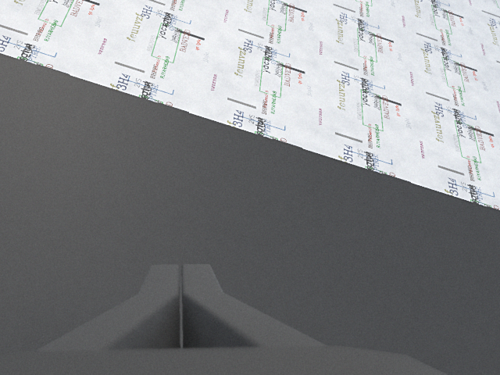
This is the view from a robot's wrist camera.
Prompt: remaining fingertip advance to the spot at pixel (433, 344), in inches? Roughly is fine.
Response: 5

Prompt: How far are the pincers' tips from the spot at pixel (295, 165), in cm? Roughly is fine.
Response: 22

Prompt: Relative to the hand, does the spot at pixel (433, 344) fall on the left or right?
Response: right

